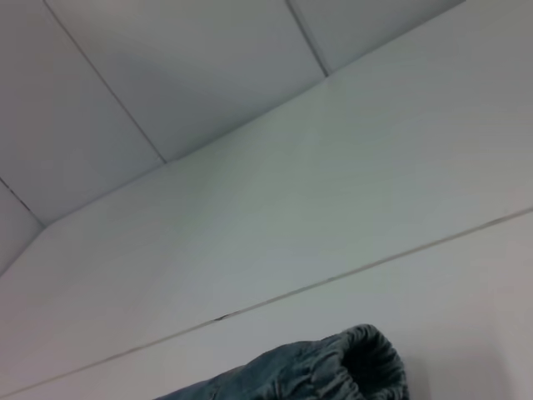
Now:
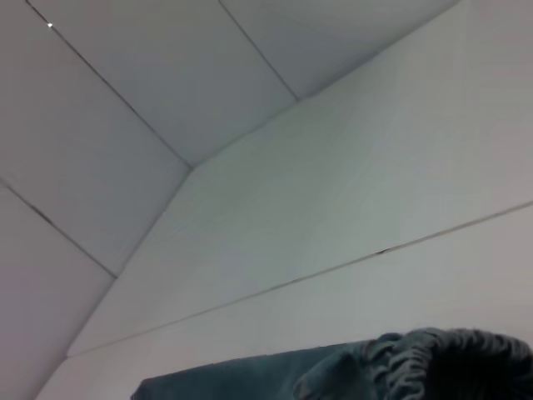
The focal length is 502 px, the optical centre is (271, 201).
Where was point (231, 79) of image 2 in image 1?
[92, 136]
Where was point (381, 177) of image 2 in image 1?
[231, 244]
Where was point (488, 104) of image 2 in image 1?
[329, 180]
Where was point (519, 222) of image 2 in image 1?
[345, 294]
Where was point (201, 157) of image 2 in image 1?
[54, 216]
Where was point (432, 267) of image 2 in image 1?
[265, 338]
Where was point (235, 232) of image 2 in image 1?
[76, 299]
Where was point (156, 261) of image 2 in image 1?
out of view
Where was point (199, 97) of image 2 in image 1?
[56, 152]
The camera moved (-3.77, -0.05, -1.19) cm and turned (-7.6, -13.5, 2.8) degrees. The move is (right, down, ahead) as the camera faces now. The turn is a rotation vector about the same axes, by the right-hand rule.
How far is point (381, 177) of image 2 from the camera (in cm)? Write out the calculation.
Same point in image 1: (231, 244)
Lens distortion: small
Without the rotation = (231, 244) rotated by (7.6, 13.5, -2.8) degrees = (351, 176)
Parallax in x = 351 - 381 = -30 px
Pixels from centre = 351 - 271 = 80 px
Depth = (focal length * move right - pixels from centre * move ahead) / parallax = (502 * (-3.77) - 80 * (-1.19)) / (-30) = (-1892.54 - (-95.2)) / (-30) = -1797.34 / (-30) = 59.9 cm
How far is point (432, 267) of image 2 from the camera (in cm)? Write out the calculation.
Same point in image 1: (265, 338)
Lens distortion: small
Without the rotation = (265, 338) rotated by (7.6, 13.5, -2.8) degrees = (389, 268)
Parallax in x = 389 - 432 = -43 px
Pixels from centre = 389 - 271 = 118 px
Depth = (focal length * move right - pixels from centre * move ahead) / parallax = (502 * (-3.77) - 118 * (-1.19)) / (-43) = (-1892.54 - (-140.42)) / (-43) = -1752.12 / (-43) = 40.7 cm
